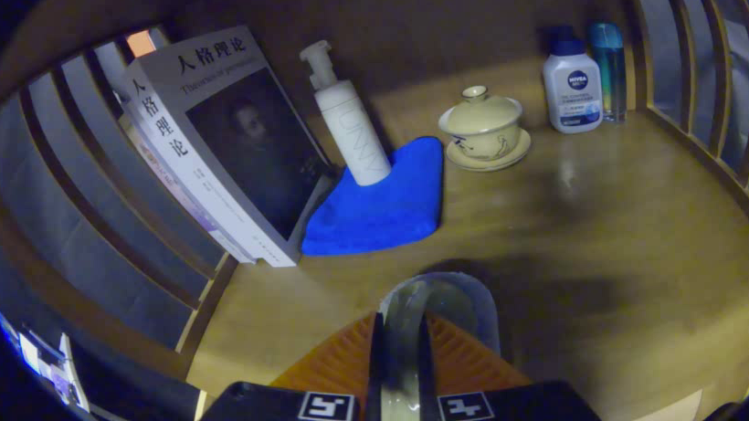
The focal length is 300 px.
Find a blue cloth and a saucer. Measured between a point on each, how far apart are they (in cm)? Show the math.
Blue cloth: pixel (371, 218), depth: about 25.5 cm
Saucer: pixel (480, 165), depth: about 27.4 cm
Offset in the image plane: about 11.6 cm
Depth offset = 27.4 - 25.5 = 1.9 cm
Total distance = sqrt(offset in the image plane^2 + depth offset^2) = sqrt(11.6^2 + 1.9^2) = 11.8 cm
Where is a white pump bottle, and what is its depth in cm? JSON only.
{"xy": [346, 118], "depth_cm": 28.2}
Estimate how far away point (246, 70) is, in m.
0.245
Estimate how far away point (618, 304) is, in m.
0.132
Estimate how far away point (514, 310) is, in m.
0.162
